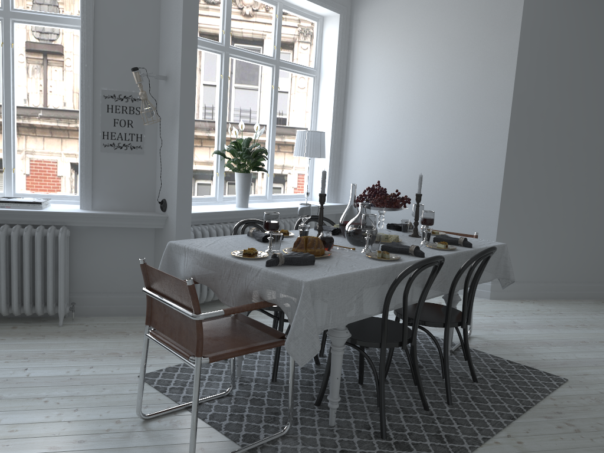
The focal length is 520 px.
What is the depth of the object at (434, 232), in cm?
383.5
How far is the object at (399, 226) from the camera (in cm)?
397.6
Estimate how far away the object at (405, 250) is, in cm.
296.7
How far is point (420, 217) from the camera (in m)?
3.742
